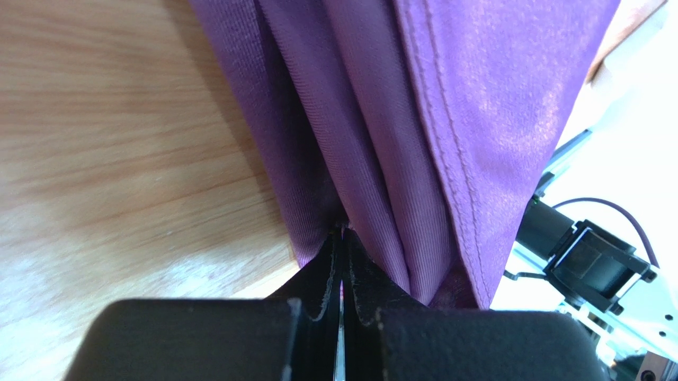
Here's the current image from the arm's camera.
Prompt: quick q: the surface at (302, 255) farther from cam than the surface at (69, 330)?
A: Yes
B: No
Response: A

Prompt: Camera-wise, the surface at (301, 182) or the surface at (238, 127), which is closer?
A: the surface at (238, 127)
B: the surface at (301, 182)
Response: A

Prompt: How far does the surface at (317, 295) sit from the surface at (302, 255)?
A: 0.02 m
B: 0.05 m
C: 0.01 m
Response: B

